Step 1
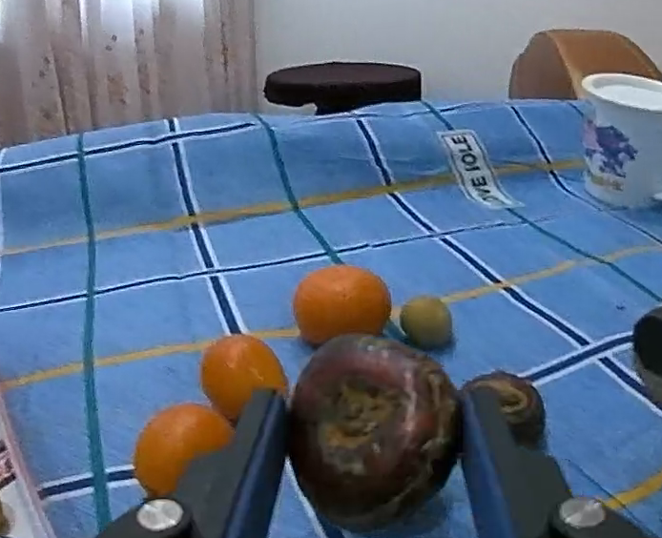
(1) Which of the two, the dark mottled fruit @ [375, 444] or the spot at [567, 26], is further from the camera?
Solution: The spot at [567, 26] is farther.
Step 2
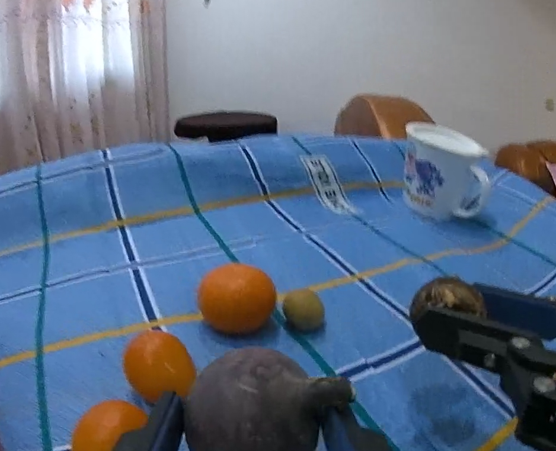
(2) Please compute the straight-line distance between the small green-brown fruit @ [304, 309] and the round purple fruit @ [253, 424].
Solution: Approximately 5.0 in.
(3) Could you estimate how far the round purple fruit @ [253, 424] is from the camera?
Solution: Its depth is about 3.6 in.
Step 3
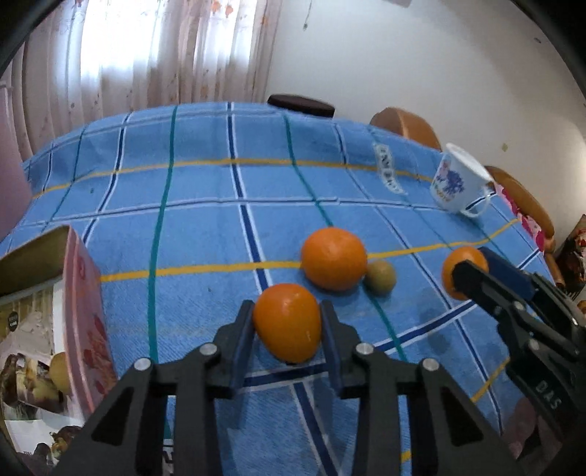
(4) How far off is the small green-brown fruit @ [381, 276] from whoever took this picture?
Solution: Depth: 6.2 in.
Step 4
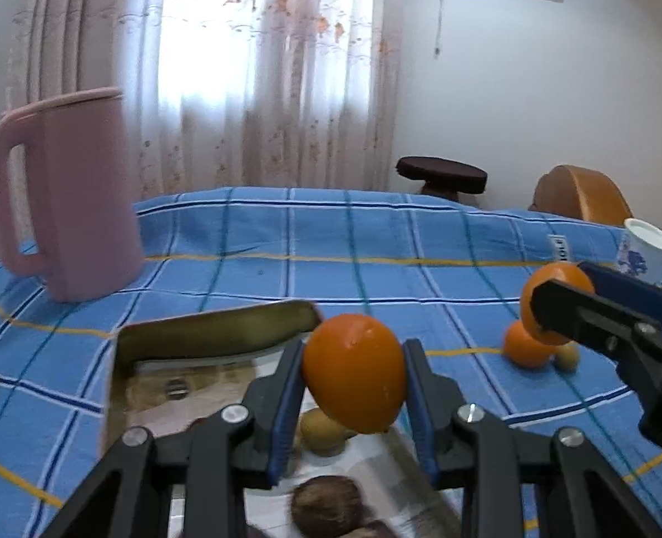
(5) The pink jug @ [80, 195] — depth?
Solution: The camera is 10.4 in from the pink jug @ [80, 195].
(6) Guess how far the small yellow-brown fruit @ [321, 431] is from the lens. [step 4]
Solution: Close to 6.8 in.
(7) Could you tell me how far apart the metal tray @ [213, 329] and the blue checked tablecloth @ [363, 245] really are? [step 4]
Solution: 9.0 in
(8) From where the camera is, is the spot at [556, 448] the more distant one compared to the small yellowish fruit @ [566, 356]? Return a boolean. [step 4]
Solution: False
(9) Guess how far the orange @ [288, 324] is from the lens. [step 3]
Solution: Roughly 3.8 in from the viewpoint.
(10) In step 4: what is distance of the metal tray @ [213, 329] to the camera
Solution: The camera is 9.3 in from the metal tray @ [213, 329].
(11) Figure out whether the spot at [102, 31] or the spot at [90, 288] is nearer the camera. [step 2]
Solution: The closer one is the spot at [90, 288].
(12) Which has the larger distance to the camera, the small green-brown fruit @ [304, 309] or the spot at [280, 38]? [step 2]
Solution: The spot at [280, 38] is more distant.
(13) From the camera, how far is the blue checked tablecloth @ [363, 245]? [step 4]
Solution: The depth is 16.3 in.
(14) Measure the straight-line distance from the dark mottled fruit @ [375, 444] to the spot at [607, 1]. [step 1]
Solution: The distance is about 103.6 in.
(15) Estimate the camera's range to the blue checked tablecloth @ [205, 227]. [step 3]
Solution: Approximately 7.0 in.
